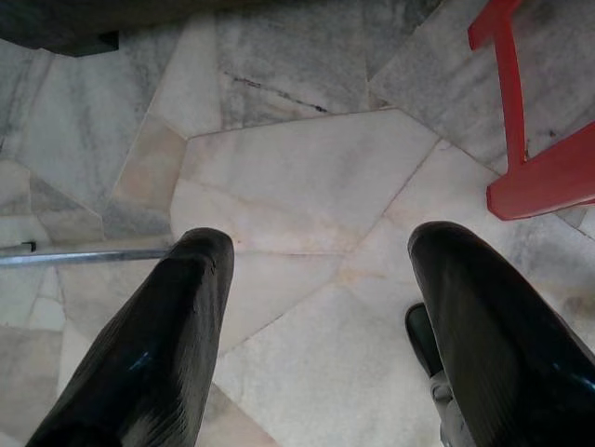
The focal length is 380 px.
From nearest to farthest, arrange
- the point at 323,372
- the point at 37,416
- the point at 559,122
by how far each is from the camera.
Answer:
the point at 559,122 → the point at 323,372 → the point at 37,416

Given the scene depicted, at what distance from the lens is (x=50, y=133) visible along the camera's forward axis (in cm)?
86.8

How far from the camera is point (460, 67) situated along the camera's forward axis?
0.641m

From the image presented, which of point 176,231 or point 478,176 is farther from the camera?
point 176,231

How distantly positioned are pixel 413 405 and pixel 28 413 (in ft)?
2.902

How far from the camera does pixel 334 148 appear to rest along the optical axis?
2.283 feet

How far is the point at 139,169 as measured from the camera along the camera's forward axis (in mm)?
804

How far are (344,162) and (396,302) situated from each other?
0.871 ft

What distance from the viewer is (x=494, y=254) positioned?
8.0 cm

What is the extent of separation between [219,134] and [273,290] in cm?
32.3

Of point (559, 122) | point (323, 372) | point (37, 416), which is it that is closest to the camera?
point (559, 122)

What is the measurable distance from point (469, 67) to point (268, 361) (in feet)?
2.097

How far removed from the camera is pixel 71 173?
33.59 inches

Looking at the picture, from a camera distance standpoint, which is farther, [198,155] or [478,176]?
[198,155]

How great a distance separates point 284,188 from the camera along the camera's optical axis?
28.35 inches

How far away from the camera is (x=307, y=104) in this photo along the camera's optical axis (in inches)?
27.84

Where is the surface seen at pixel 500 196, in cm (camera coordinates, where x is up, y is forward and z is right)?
(4.2, 58.2, 30.3)

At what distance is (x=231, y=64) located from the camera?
29.36 inches

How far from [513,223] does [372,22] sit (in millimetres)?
426

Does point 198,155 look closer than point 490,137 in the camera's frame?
No

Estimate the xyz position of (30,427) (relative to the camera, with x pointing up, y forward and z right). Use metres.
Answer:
(-0.481, 0.898, -0.646)

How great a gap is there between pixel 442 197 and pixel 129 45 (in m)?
0.720

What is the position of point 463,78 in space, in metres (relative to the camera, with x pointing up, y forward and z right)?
(0.246, 0.640, 0.271)
